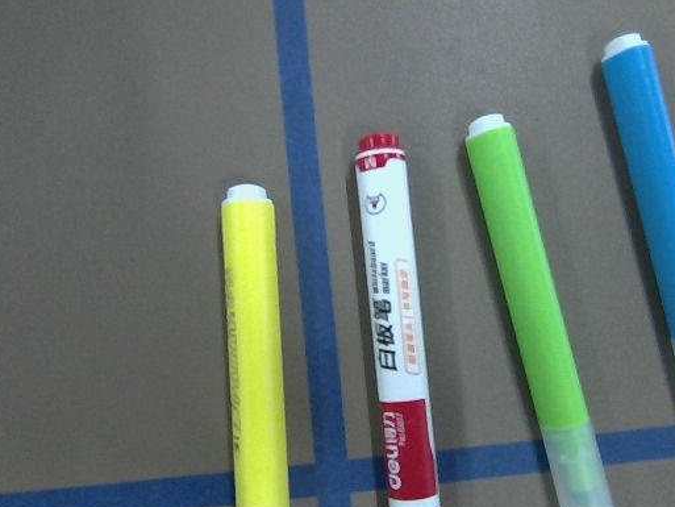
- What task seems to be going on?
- Possibly picking up or sorting markers
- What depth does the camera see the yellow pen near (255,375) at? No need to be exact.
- 18 cm.
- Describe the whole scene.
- Four markers lie side by side on a grey-brown surface: a yellow one, a white and red one, a green one and a blue one. Blue stripes cross on the surface beneath them.
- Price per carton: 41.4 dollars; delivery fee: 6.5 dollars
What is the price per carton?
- 41.4 dollars
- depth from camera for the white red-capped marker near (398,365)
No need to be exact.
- 18 cm.
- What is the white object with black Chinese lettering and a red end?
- It is a Deli whiteboard marker.
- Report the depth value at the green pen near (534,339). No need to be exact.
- 18 cm.
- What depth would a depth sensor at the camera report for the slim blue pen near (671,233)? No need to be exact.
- 18 cm.
